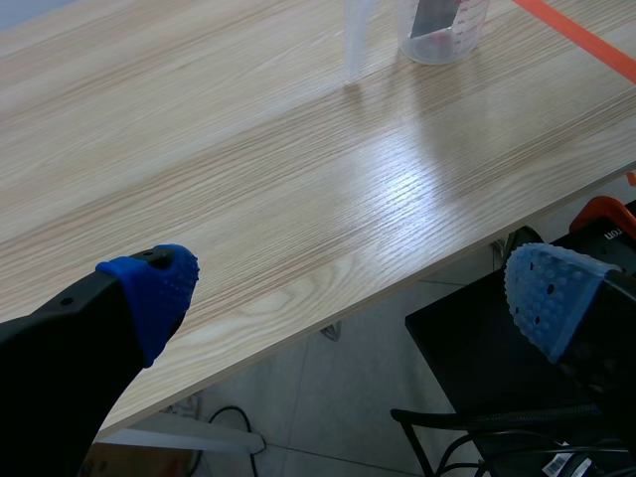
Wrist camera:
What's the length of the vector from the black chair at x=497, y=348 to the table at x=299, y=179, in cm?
30.8 centimetres
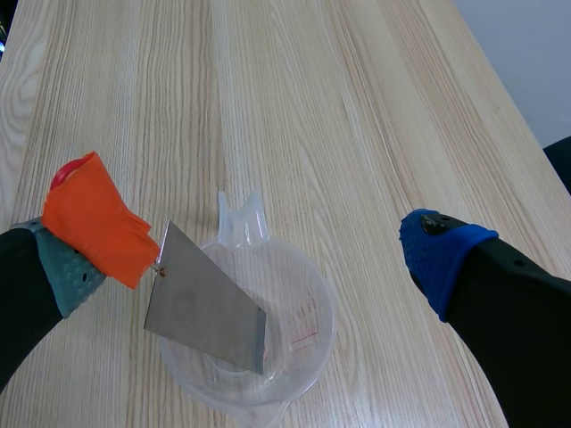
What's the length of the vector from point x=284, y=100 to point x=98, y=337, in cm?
28.1 centimetres
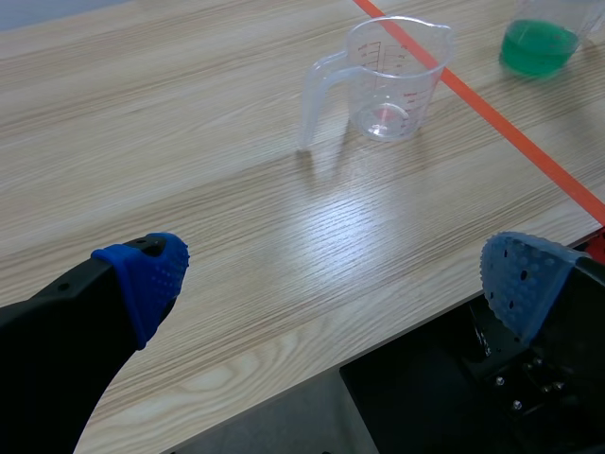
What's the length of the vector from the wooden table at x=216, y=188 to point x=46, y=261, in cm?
15.6 centimetres
